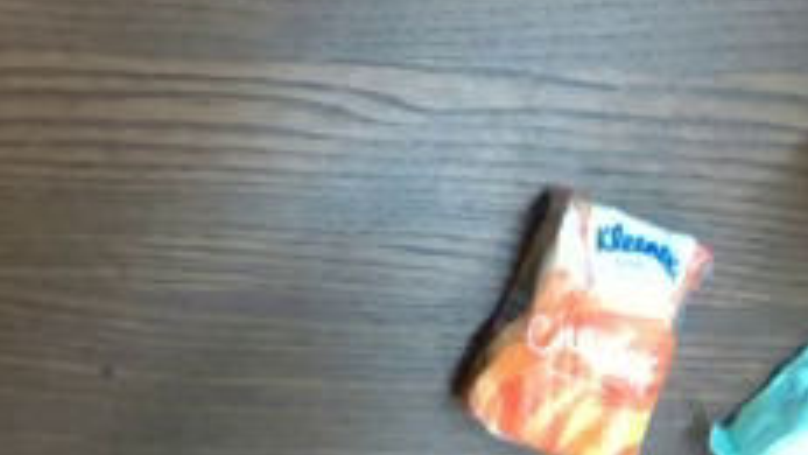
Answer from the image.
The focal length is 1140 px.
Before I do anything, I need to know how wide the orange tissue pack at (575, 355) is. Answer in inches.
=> ~2.0 inches
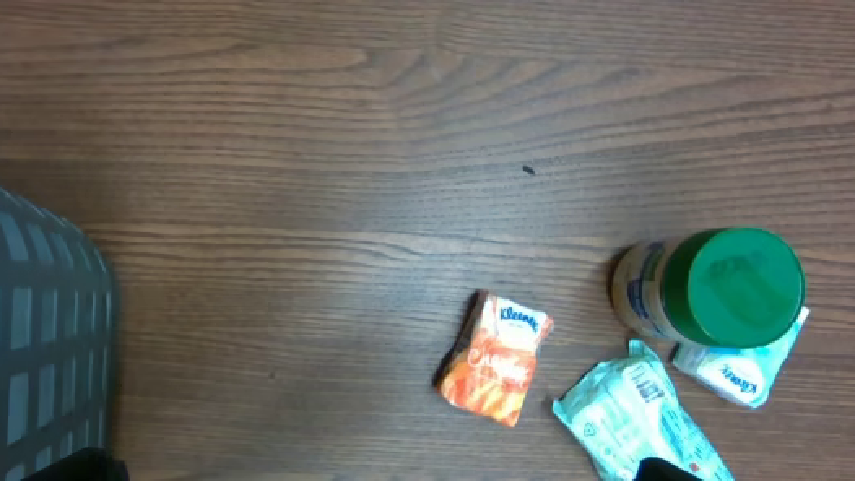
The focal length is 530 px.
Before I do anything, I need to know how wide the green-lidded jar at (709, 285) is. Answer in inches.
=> ~2.4 inches
